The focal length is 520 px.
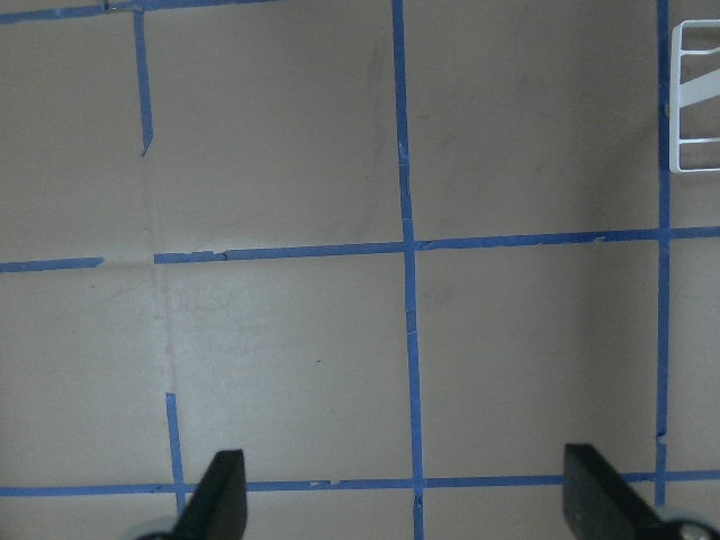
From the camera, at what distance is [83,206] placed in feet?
1.667

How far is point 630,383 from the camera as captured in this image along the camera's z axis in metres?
0.498

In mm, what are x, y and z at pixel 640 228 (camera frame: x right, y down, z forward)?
(258, -40, 482)

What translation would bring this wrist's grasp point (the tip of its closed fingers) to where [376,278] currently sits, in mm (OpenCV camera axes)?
(2, -51, 340)

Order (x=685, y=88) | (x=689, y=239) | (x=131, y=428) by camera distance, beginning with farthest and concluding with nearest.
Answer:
1. (x=131, y=428)
2. (x=689, y=239)
3. (x=685, y=88)

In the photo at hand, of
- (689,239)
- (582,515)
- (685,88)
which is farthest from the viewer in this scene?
(689,239)

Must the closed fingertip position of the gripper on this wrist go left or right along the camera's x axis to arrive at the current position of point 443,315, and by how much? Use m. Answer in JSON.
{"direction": "right", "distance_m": 0.067}

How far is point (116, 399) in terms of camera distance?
1.728 feet

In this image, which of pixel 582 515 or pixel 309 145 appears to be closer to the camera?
pixel 582 515

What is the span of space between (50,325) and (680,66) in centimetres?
64.0

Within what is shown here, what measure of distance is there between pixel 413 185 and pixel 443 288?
0.335ft

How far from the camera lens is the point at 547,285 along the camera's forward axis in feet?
1.615

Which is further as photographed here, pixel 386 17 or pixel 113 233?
pixel 113 233

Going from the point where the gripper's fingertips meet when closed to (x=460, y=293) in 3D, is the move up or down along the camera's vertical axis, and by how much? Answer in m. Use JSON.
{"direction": "up", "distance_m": 0.038}

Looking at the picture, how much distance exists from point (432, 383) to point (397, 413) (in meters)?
0.046

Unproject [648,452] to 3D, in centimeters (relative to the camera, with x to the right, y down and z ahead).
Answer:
(27.8, 17.6, 50.5)

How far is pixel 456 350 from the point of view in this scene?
1.652ft

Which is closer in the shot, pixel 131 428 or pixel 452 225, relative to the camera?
pixel 452 225

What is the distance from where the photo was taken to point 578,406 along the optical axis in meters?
0.503

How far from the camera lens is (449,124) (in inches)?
18.94

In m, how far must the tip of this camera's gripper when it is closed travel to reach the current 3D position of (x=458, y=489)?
0.400

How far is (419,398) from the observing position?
510 mm

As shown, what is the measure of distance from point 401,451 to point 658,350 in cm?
26.5

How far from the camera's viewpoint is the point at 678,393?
0.497 meters

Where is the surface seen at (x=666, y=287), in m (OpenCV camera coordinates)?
(0.285, 0.015, 0.487)

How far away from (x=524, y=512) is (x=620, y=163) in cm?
34.8

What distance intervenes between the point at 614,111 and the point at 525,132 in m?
0.081
